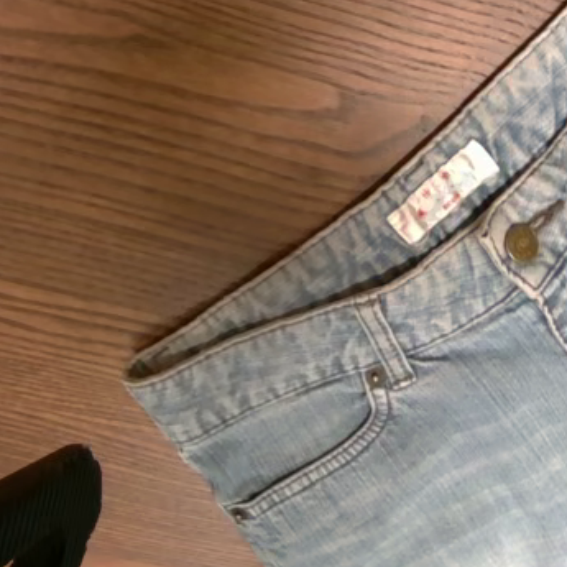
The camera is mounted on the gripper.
The width of the small white label seen at (441, 194) is 19 mm.
Out of the small white label seen at (441, 194) and the denim seen at (405, 400), closest to the camera is the small white label.
At its longest, the small white label seen at (441, 194) measures roughly 53 mm.
